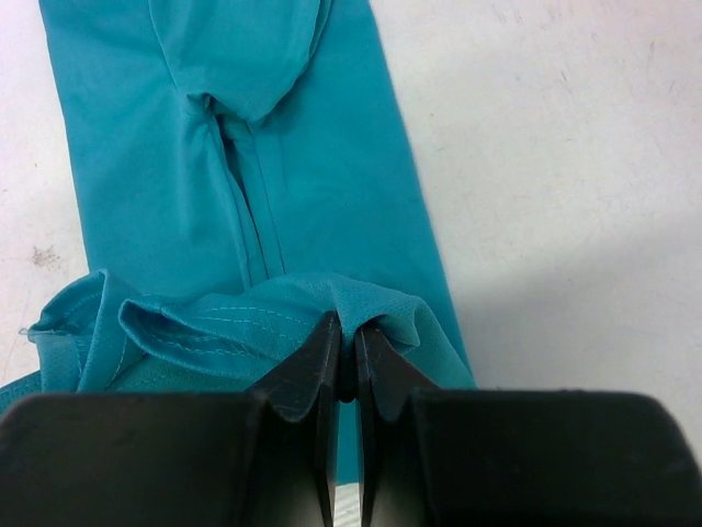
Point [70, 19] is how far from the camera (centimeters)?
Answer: Depth: 30.1 cm.
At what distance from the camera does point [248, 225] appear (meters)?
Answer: It's roughly 0.268 m from the lens.
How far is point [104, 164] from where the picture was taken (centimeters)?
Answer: Depth: 28.5 cm.
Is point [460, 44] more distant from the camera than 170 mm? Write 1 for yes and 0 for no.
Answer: 1
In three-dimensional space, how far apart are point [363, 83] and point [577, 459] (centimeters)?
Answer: It comes to 28.3 cm.
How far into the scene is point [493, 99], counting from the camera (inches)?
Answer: Point [493, 99] sits about 10.8 in away.
